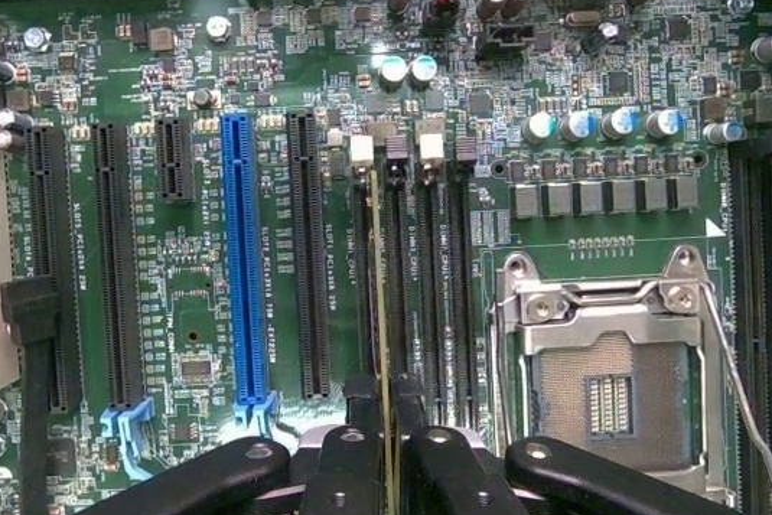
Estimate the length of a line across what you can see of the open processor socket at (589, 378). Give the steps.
Physical size ≈ 6.9 cm
Edges: (514, 384), (720, 370)
Size in pixels = √((720 - 514)² + (384 - 370)²) = 206 px
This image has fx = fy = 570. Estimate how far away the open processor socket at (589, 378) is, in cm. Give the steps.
Distance from the camera = focal length × physical size / size in pixels = 570 × 6.9 / 206 = 19.1 cm
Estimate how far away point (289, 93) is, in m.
0.185
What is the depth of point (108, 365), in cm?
17.8
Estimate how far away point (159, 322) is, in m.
0.186
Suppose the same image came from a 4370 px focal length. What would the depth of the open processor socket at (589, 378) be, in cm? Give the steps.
Distance from the camera = focal length × physical size / size in pixels = 4370 × 6.9 / 206 = 146.4 cm
